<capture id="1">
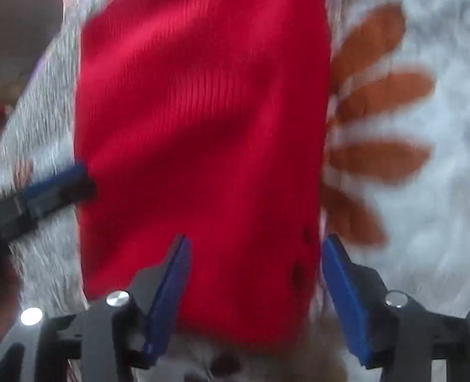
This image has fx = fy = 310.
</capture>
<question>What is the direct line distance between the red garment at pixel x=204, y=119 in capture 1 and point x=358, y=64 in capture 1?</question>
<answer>Estimated: 0.079 m.</answer>
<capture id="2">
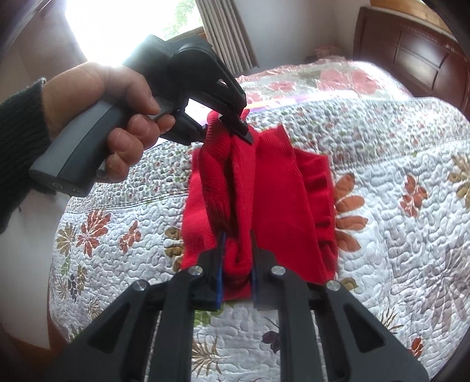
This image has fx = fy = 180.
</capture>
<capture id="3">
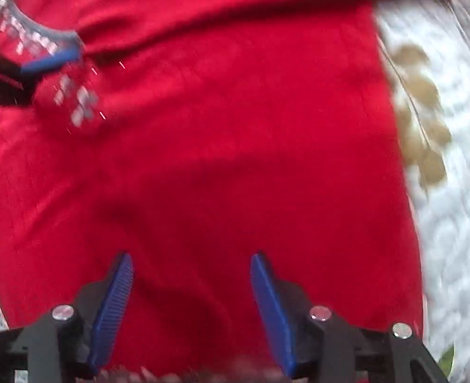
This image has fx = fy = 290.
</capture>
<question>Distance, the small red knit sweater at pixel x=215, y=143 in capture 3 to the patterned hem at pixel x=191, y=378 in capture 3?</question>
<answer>My estimate is 0.168 m.</answer>
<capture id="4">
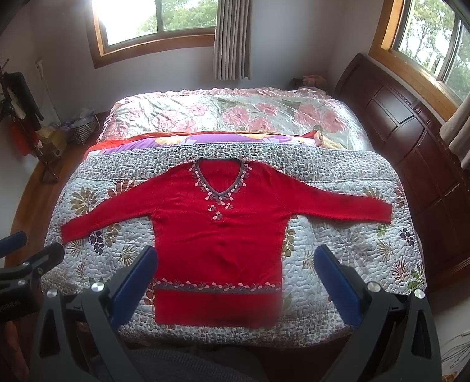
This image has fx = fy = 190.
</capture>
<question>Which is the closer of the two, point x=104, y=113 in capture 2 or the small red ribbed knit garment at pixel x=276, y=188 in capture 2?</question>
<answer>The closer one is point x=104, y=113 in capture 2.</answer>
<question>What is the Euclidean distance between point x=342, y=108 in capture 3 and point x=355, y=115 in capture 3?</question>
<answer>About 0.009 m apart.</answer>
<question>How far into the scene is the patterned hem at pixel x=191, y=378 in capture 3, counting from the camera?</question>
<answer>The depth is 0.178 m.</answer>
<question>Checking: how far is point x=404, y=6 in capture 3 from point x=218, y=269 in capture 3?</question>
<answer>That's roughly 0.226 m.</answer>
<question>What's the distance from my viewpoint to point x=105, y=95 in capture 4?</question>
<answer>Looks like 1.703 m.</answer>
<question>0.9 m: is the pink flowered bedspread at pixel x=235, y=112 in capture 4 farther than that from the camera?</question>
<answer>yep</answer>
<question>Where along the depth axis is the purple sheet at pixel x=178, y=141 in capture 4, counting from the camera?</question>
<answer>About 0.773 m.</answer>
